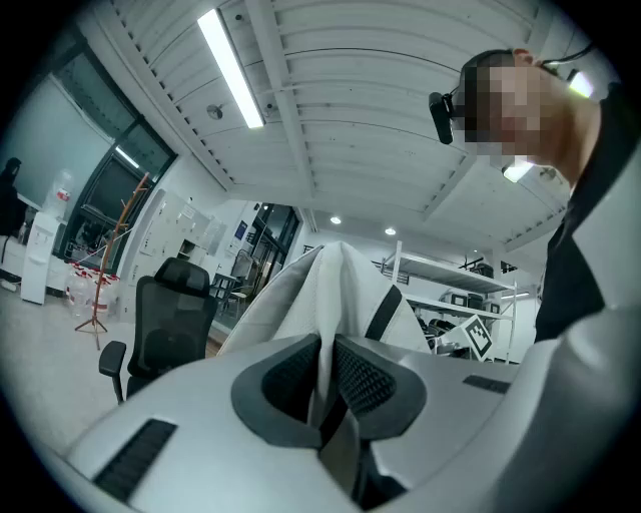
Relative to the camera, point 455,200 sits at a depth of 1.6 metres.
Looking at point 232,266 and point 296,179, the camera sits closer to point 296,179.
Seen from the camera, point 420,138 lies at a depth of 1.2 metres.
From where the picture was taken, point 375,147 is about 1.5 metres away.
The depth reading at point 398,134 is 1.2 metres.
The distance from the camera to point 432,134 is 1.1 metres.
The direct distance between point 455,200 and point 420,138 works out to 1.0 metres.
